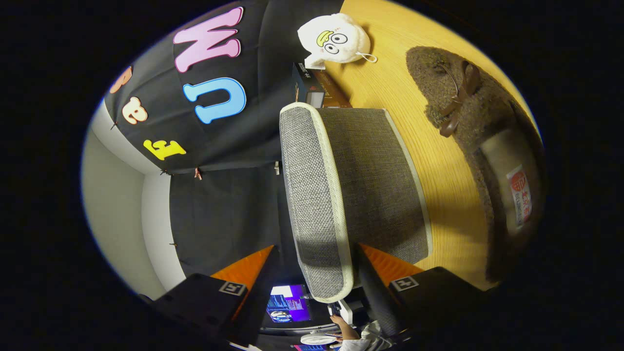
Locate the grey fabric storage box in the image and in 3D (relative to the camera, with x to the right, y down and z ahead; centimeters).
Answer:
(375, 180), at (6.9, -0.2, 17.7)

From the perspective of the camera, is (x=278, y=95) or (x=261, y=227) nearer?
(x=278, y=95)

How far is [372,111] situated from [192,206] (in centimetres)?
138.0

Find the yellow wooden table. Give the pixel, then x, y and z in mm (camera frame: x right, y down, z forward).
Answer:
[438, 185], at (165, 6, 169)

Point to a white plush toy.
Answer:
(334, 39)

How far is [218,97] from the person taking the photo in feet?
1.848

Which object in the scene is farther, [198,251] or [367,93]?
[198,251]

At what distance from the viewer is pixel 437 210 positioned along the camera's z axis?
173 millimetres

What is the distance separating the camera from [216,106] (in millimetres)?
619

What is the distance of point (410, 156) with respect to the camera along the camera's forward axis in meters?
0.205

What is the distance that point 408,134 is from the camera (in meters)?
0.207

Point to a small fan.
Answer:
(317, 339)

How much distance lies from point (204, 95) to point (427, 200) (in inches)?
36.63

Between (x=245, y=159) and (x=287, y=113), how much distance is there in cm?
107.2

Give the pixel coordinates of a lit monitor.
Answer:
(287, 307)

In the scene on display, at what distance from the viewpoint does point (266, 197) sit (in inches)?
43.06

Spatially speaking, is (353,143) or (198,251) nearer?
(353,143)

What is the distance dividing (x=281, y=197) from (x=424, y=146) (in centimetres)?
101.8

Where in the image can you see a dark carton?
[312,87]

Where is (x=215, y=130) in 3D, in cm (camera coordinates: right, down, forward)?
(-61.7, -36.0, 78.6)

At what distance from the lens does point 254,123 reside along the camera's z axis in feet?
2.660

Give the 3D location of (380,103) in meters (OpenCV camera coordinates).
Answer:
(0.119, -0.167, 0.245)

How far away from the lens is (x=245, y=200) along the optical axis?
3.517 feet
